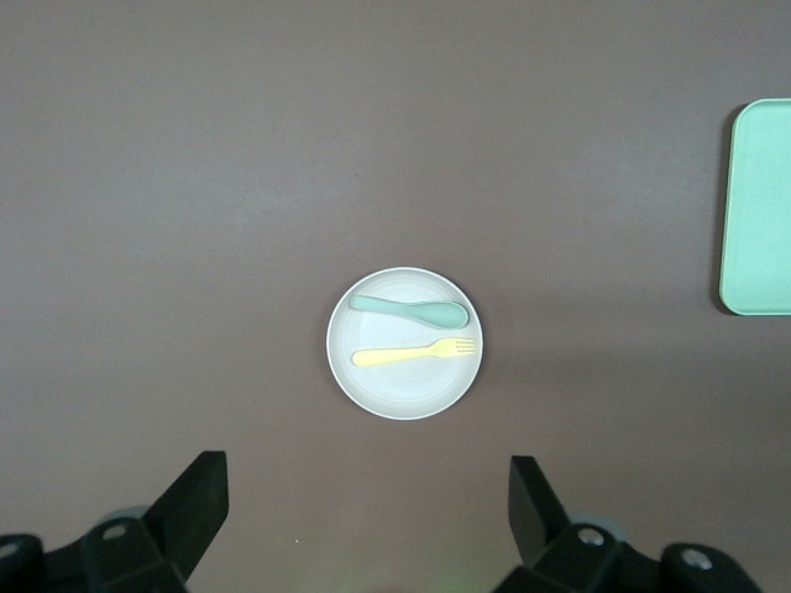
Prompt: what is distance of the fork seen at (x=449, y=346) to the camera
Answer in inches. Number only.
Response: 24.5

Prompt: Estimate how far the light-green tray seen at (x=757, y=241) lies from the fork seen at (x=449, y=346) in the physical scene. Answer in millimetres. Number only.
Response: 409

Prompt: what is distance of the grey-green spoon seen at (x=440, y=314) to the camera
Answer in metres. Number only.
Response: 0.614

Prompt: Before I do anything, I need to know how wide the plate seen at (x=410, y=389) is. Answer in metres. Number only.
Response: 0.202

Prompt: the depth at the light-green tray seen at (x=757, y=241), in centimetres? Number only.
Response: 59.8

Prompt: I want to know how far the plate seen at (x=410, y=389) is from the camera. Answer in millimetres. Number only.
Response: 635

